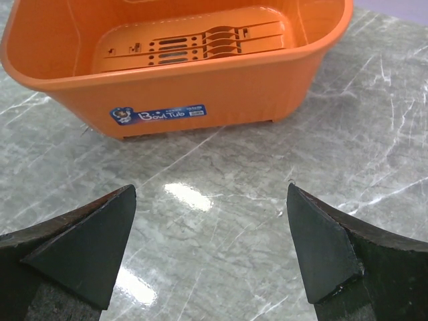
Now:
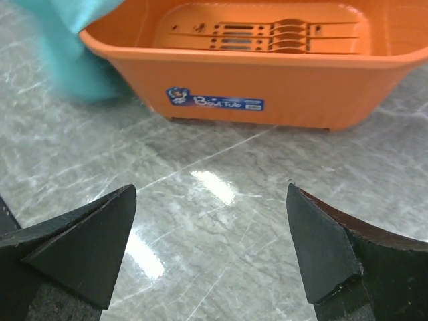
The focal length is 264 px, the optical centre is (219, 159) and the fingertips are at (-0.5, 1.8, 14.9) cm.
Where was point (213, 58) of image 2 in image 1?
[152, 74]
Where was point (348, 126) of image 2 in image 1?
[287, 114]
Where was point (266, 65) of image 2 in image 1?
[204, 71]
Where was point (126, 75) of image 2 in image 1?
[68, 105]
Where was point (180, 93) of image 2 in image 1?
[124, 112]
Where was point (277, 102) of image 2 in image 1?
[218, 104]
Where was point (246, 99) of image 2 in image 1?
[187, 107]
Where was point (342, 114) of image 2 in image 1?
[277, 104]
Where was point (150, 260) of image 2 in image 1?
[129, 280]
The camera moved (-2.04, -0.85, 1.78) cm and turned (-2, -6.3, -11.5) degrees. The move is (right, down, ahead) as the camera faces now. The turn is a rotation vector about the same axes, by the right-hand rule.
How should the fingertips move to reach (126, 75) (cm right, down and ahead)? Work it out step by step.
In image 1: (68, 105)
Lens distortion: small
Corrected for the turn = (68, 105) rotated by (2, 6.3, 11.5) degrees = (117, 73)
Parallax in x = 117 - 126 = -9 px, too small to triangulate
Depth ≈ 30.1 cm
Right of the camera = (x - centre x) * depth / focal length = (126 - 219) * 30.1 / 264 = -10.6 cm
Down from the camera = (y - centre y) * depth / focal length = (75 - 159) * 30.1 / 264 = -9.6 cm
Offset = (right, down, depth) - fingertips = (-10.6, -9.6, 30.1) - (-0.5, 1.8, 14.9) = (-10.1, -11.4, 15.2) cm
If I closed now, would that point be between the fingertips? no
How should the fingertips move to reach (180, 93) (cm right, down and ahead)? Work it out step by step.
In image 1: (124, 112)
Lens distortion: small, but the point shifts too little to triangulate reliably
Depth ≈ 31.5 cm
Right of the camera = (x - centre x) * depth / focal length = (180 - 219) * 31.5 / 264 = -4.7 cm
Down from the camera = (y - centre y) * depth / focal length = (93 - 159) * 31.5 / 264 = -7.9 cm
Offset = (right, down, depth) - fingertips = (-4.7, -7.9, 31.5) - (-0.5, 1.8, 14.9) = (-4.2, -9.7, 16.6) cm
If I closed now, would that point be between the fingertips? no
